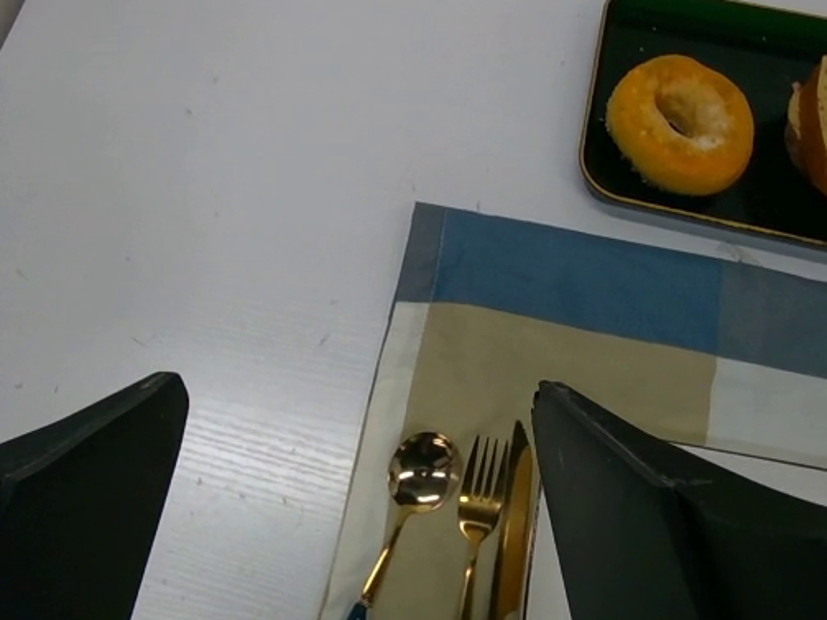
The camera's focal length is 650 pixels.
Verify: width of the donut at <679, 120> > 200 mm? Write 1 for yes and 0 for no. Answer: 0
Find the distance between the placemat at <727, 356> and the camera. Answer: It's about 38.8 cm away.
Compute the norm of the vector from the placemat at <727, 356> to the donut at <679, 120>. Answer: Somewhere around 15.9 cm.
